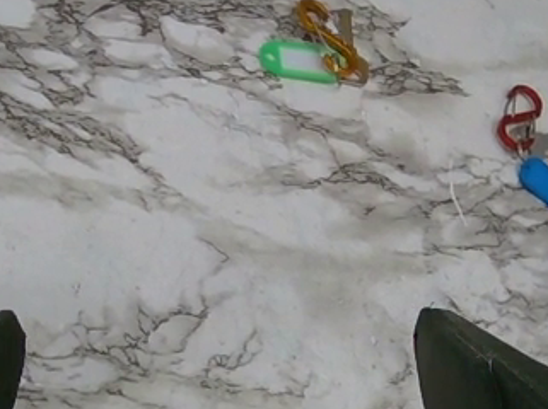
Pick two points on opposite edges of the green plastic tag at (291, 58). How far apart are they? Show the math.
Physical size: about 3.6 cm
Endpoints: (258, 54), (322, 63)
Apparent size = sqrt((322 - 258)^2 + (63 - 54)^2) = 65 px
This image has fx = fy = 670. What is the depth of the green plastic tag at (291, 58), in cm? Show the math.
Distance = focal length * physical size / apparent size = 670 * 3.6 / 65 = 37.1 cm
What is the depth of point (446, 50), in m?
0.405
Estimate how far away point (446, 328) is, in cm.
13.0
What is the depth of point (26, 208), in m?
0.281
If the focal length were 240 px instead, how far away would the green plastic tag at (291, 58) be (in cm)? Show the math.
Distance = focal length * physical size / apparent size = 240 * 3.6 / 65 = 13.3 cm
